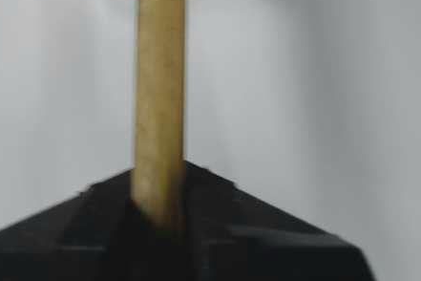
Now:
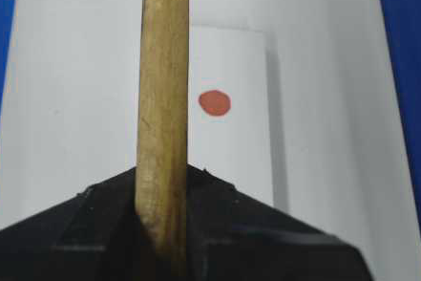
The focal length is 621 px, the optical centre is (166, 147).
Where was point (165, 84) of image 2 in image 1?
moved
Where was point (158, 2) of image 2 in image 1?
moved
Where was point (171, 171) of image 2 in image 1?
moved
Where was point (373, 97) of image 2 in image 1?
out of view
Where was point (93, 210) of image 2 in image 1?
on the gripper
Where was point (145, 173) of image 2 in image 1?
moved
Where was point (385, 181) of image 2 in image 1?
out of view
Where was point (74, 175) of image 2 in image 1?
out of view
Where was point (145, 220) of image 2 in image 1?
moved
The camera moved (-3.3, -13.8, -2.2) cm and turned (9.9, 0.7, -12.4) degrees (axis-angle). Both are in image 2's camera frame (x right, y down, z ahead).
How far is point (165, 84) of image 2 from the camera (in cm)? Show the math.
Same point in image 1: it moved, so can't triangulate
Depth by eye ≈ 12.8 cm
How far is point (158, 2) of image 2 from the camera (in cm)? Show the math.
Same point in image 1: it moved, so can't triangulate
Depth by eye ≈ 13.1 cm
